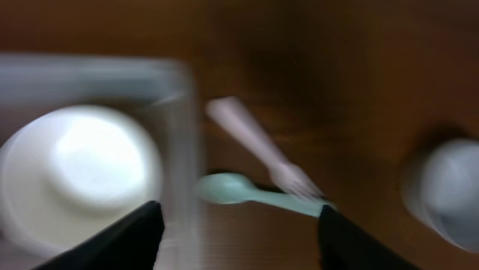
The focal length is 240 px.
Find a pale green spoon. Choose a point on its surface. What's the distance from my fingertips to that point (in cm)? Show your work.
Where the fingertips would meet: at (236, 223), depth ~ 9.5 cm
Pale green spoon: at (227, 188), depth ~ 27.0 cm
Forward = object depth - fingertip depth = 27.0 - 9.5 = 17.5 cm
Right of the fingertips ~ -1.1 cm
Down from the fingertips ~ 2.6 cm
Total distance = sqrt(forward**2 + right**2 + down**2) = sqrt(17.5**2 + (-1.1)**2 + 2.6**2) = 17.7 cm
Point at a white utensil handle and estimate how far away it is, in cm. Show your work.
Pixel: (227, 111)
Edge pixels: (215, 100), (285, 162)
Span in the image = sqrt((285 - 215)**2 + (162 - 100)**2) = 94 px
Actual span ~ 11.0 cm
Distance from the camera = focal length * actual span / span in the image = 240 * 11.0 / 94 = 28.1 cm
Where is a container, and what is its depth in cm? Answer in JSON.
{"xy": [142, 86], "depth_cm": 26.4}
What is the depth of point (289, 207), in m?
0.284
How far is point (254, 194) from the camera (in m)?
0.274
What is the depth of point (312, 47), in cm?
29.7
